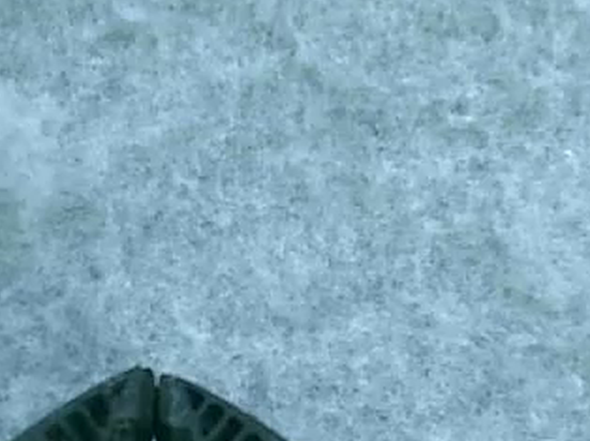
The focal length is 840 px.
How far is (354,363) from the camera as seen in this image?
157mm

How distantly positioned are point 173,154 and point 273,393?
0.158ft

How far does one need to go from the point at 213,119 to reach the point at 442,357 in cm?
6.2

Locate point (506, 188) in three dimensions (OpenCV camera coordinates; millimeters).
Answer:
(40, -6, 167)

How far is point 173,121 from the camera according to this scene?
15.9 cm

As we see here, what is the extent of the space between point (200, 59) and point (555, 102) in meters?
0.069

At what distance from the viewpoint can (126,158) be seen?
6.18 inches

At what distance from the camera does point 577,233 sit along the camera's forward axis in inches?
6.58

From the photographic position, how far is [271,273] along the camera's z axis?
158 mm

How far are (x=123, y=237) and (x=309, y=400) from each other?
46 millimetres

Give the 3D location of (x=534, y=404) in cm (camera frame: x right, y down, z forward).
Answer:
(4.4, 3.4, 16.1)

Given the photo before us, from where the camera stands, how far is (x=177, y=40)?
162 millimetres

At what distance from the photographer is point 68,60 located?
6.23 inches

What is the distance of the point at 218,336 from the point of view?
154 mm

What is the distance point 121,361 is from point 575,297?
0.086 metres

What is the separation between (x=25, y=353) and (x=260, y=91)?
66mm

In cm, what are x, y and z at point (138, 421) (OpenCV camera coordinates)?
(-2.1, 2.8, 11.4)

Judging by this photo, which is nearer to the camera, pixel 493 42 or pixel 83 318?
pixel 83 318

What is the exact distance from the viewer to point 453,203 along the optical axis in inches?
6.49
